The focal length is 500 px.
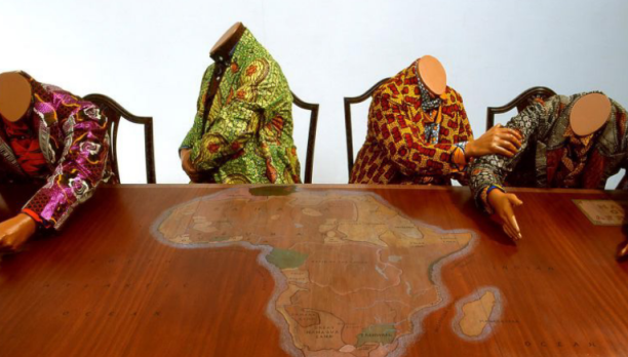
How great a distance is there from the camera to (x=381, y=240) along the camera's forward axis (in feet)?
4.60

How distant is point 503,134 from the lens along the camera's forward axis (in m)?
1.59

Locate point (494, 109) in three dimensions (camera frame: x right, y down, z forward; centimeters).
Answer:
(78, -30, 214)

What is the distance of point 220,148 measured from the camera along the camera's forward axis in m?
1.88

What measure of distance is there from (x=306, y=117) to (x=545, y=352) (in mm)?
2575

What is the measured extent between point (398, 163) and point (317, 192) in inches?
12.7

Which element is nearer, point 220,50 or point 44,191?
point 44,191

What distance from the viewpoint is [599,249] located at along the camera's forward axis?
1.36 meters

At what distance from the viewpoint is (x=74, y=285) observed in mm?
1240

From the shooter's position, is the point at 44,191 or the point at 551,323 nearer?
the point at 551,323

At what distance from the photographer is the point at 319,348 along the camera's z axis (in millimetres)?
1030

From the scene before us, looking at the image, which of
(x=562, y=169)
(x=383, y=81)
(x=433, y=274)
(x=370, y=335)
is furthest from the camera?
(x=383, y=81)

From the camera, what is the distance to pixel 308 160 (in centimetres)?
230

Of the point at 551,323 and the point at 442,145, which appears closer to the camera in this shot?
the point at 551,323

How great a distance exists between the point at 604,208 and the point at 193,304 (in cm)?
129

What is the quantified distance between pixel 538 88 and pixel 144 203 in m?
1.66

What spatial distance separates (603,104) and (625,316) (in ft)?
2.18

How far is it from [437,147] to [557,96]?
43cm

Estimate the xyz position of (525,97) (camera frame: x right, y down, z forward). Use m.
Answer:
(0.91, -0.35, 2.12)

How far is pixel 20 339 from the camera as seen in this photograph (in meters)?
1.07

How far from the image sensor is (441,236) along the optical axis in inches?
55.9

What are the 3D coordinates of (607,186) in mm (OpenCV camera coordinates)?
(1209, 32, 2027)

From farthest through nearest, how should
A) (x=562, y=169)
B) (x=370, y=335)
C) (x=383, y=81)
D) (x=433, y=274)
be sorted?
(x=383, y=81), (x=562, y=169), (x=433, y=274), (x=370, y=335)
